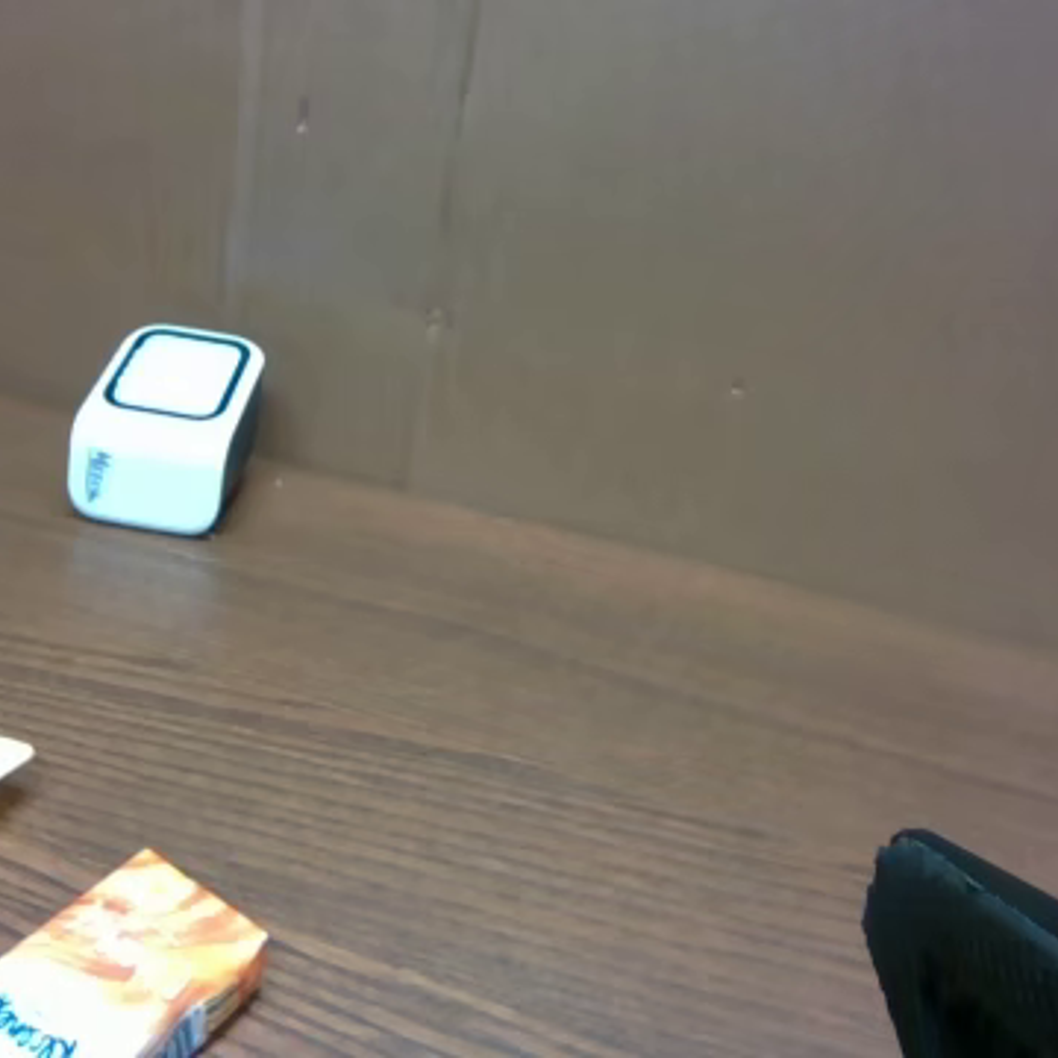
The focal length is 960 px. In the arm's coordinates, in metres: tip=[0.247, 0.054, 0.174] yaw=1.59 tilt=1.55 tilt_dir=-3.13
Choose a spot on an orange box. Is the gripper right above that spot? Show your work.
Orange box: at (104, 971)
Where the gripper would land: below the picture
Error right in the picture: about -0.063 m
Error up in the picture: about 0.108 m
Picture right, in the arm's axes = (cos(yaw), sin(yaw)) = (cos(1.59), sin(1.59)) = (-0.019, 1.000)
Picture up, in the arm's axes = (-sin(yaw), cos(yaw)) = (-1.000, -0.019)
Move = error right * picture right + error up * picture up = -0.063 * (-0.019, 1.000) + 0.108 * (-1.000, -0.019) = (-0.107, -0.065) m
New position = tip + move = (0.247, 0.054) + (-0.107, -0.065) = (0.140, -0.011) m
Length of the move = sqrt((-0.107)^2 + (-0.065)^2) = 0.125 m
Lined up (within 0.02 m)? 0.125 >= 0.02, so no
